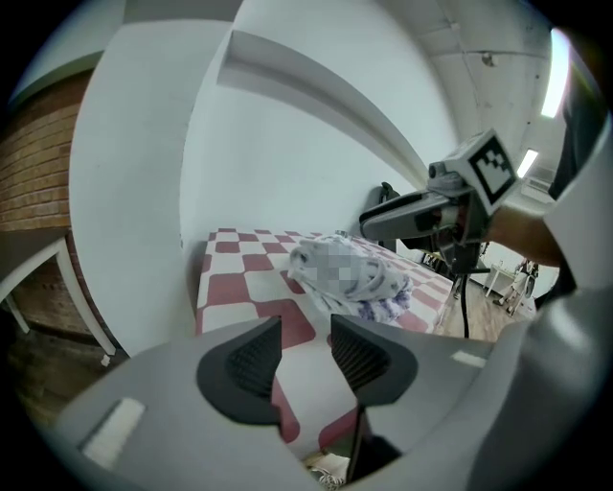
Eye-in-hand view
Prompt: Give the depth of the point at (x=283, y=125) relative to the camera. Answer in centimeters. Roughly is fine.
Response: 51 cm, roughly.

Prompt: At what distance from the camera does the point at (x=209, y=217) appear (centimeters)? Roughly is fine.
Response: Approximately 50 cm.

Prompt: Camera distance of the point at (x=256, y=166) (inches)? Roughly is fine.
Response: Looks like 21 in.

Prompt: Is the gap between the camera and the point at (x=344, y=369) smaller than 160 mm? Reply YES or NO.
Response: YES.

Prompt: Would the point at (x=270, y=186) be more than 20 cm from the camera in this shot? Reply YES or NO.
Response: YES.

